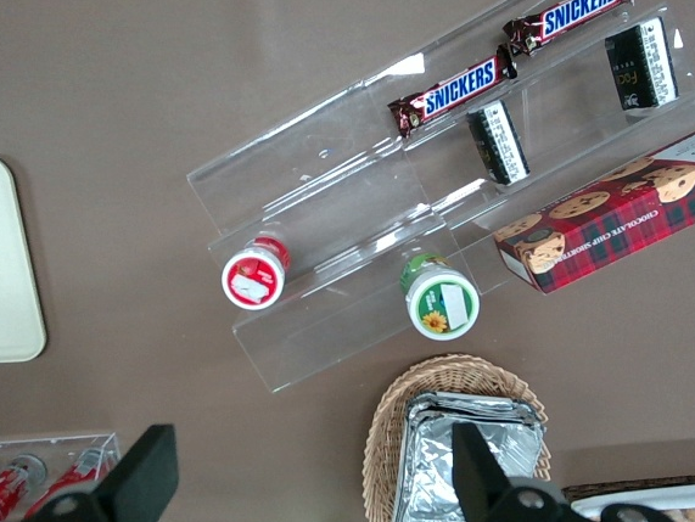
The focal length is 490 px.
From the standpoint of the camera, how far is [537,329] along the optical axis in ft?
1.99

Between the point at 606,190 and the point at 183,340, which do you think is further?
the point at 183,340

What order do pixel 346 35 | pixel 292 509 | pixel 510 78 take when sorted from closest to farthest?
pixel 510 78 < pixel 346 35 < pixel 292 509

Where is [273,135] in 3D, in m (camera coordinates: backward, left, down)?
(-0.543, 0.083, -0.141)

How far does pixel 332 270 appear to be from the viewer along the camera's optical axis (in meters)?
0.54

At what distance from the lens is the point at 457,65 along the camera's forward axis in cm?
52.8

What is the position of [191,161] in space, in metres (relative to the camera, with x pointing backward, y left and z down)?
(-0.551, 0.177, -0.114)

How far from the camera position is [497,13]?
0.52 meters

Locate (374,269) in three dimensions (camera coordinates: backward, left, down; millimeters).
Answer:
(-485, -27, 9)

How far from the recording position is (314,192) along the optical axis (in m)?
0.56

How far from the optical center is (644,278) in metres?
0.59

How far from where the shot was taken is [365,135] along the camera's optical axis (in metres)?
0.55

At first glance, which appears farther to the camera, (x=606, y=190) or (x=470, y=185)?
(x=470, y=185)

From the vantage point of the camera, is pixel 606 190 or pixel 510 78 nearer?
pixel 606 190

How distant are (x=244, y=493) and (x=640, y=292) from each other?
0.57 meters

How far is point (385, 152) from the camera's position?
0.55m

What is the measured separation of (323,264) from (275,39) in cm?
25.3

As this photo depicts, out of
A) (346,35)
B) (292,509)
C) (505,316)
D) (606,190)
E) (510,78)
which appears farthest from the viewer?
(292,509)

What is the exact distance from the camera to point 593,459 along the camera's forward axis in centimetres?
65.3

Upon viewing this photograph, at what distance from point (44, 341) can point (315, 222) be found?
36.8 centimetres

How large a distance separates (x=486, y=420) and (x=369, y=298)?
0.21 meters

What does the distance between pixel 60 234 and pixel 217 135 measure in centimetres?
22.2

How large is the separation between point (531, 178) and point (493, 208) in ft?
0.18
